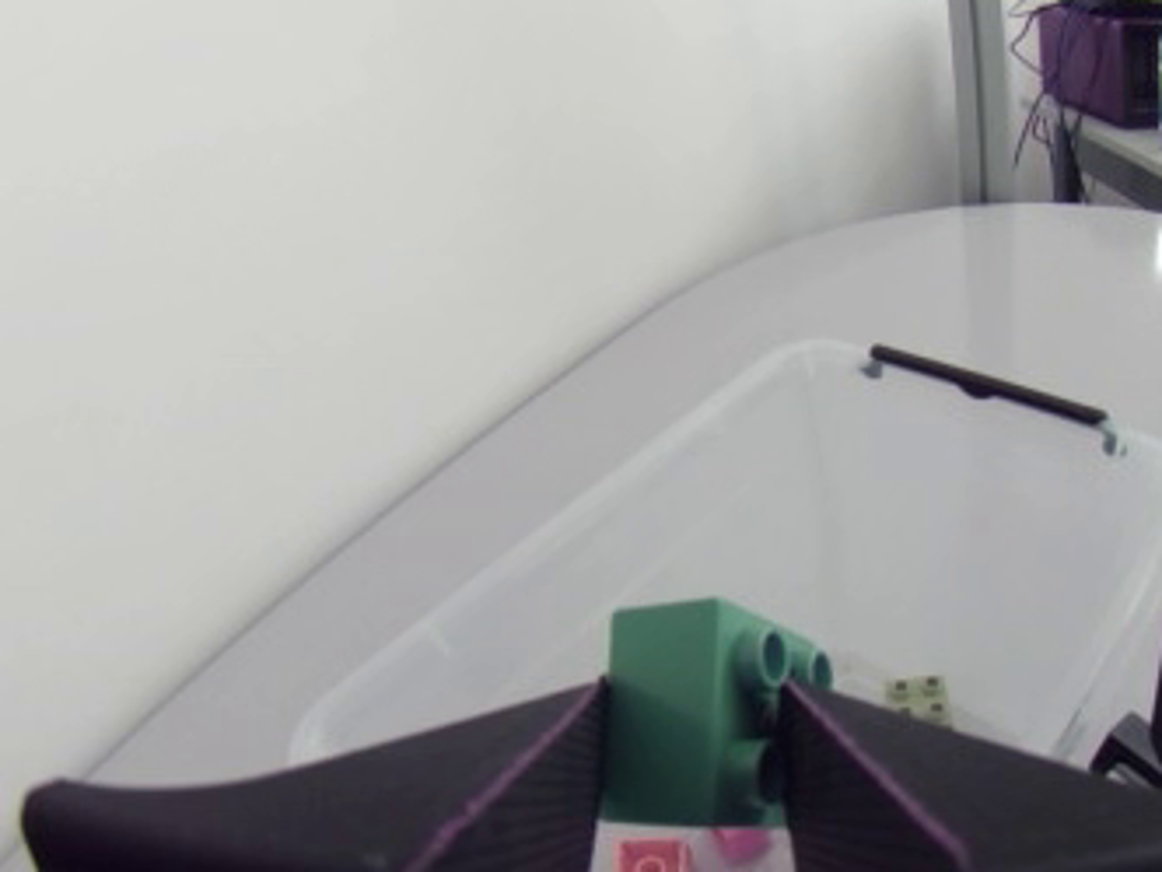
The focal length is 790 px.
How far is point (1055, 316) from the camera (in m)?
0.670
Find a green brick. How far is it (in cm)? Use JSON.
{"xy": [705, 660], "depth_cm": 10.1}
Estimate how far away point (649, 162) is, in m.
0.762
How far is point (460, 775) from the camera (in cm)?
6.1
